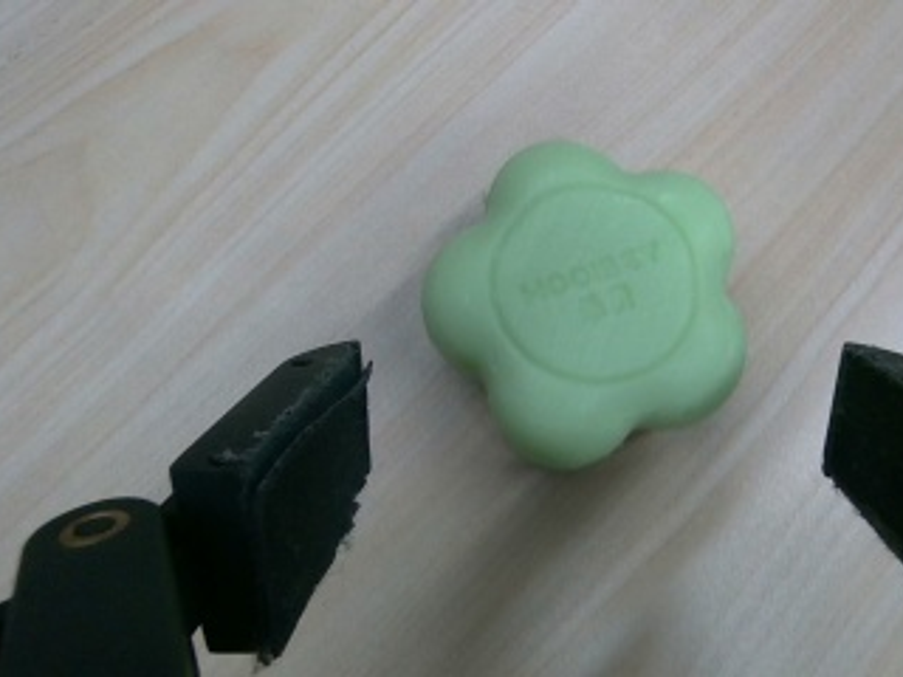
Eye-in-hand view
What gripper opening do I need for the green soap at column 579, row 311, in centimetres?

5.8 centimetres

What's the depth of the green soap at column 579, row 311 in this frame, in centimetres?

11.2 centimetres

